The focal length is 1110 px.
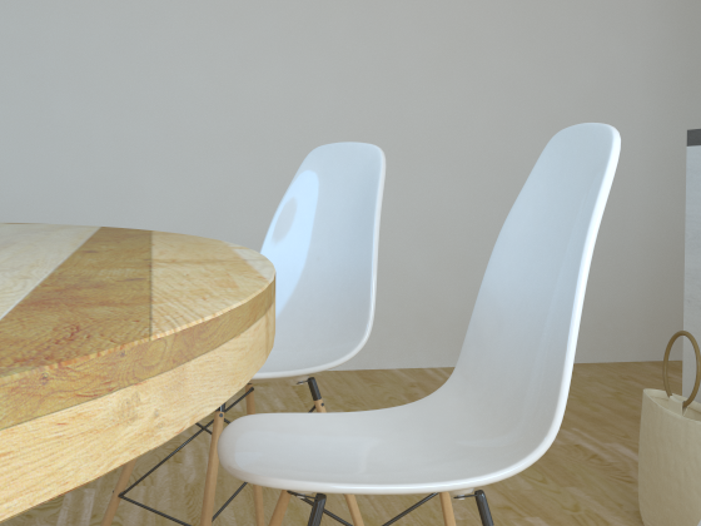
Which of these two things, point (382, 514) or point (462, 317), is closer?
point (382, 514)

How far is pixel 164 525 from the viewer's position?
2.68 m

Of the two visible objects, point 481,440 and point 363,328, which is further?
point 363,328

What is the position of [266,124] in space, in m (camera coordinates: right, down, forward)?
(-0.35, -0.58, 4.68)

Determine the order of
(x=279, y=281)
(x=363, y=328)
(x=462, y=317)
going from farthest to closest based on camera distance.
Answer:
(x=462, y=317)
(x=279, y=281)
(x=363, y=328)

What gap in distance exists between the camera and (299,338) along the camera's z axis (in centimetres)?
232

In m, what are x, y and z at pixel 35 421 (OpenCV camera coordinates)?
(-0.15, 0.08, 0.55)

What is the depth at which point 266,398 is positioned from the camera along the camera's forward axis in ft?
13.8

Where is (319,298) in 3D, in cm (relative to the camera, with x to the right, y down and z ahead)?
(-6, 7, 231)

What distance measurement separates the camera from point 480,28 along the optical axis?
4.81 metres

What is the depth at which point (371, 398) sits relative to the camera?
4191 millimetres

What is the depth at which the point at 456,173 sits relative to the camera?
4837mm

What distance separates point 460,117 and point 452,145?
13 centimetres

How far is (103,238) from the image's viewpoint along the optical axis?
1721 millimetres

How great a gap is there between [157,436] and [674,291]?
15.3ft

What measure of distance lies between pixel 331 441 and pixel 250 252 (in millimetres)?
317

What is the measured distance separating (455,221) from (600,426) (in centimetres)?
141

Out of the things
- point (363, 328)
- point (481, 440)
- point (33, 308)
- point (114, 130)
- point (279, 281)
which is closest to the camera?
point (33, 308)

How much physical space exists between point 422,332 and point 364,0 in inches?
57.4

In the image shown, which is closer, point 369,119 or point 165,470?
point 165,470

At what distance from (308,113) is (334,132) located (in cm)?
14

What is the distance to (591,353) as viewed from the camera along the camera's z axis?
5010 mm

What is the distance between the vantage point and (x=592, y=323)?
16.4 feet
